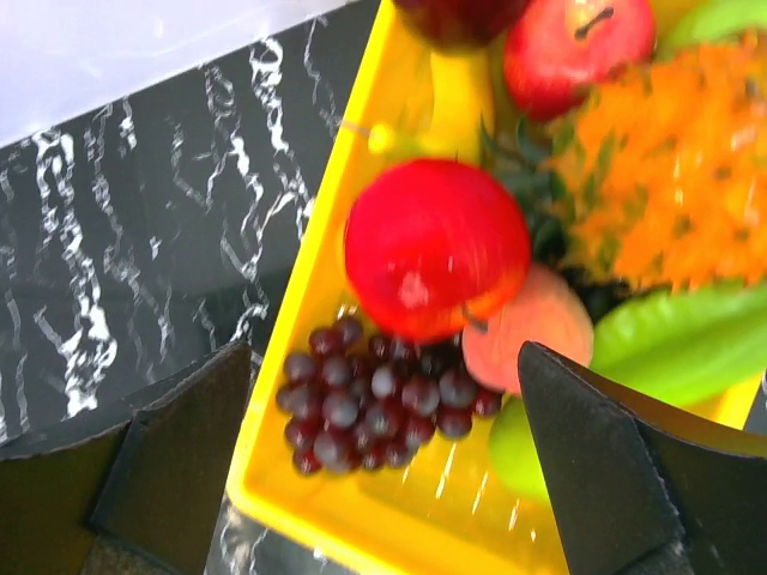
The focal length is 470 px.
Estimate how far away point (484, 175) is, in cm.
19.2
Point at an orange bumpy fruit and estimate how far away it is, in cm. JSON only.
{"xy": [647, 192], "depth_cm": 17.2}
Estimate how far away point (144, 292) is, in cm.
38.0
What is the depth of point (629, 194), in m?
0.176
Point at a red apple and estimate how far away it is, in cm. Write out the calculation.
Location: (575, 48)
Opposite edges: (503, 59), (641, 59)
Span in the image = 641 − 503 = 138 px
Real span ≈ 6.9 cm
Depth = focal length × real span / span in the image = 470 × 6.9 / 138 = 23.5 cm
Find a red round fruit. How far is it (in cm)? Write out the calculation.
Location: (438, 246)
Opposite edges: (351, 286), (515, 204)
Span in the image = √((515 − 351)² + (286 − 204)²) = 183 px
Real span ≈ 7.5 cm
Depth = focal length × real span / span in the image = 470 × 7.5 / 183 = 19.3 cm
